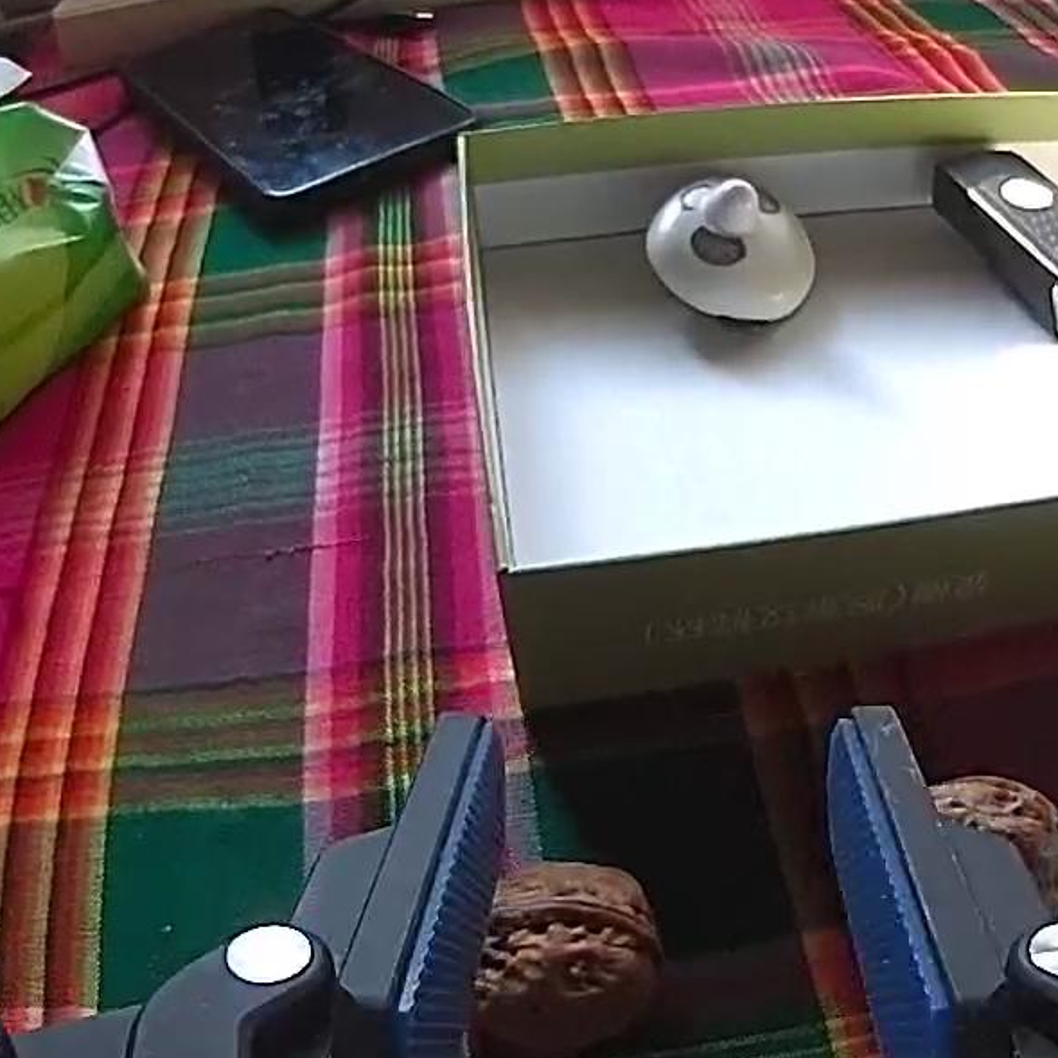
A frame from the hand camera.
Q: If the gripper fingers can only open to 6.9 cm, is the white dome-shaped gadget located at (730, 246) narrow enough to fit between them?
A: yes
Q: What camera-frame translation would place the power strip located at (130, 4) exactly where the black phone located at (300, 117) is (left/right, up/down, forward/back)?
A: right 10.6 cm, down 8.0 cm, back 6.6 cm
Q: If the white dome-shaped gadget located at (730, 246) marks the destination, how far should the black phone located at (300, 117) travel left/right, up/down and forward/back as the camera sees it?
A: right 13.2 cm, down 6.1 cm, back 7.8 cm
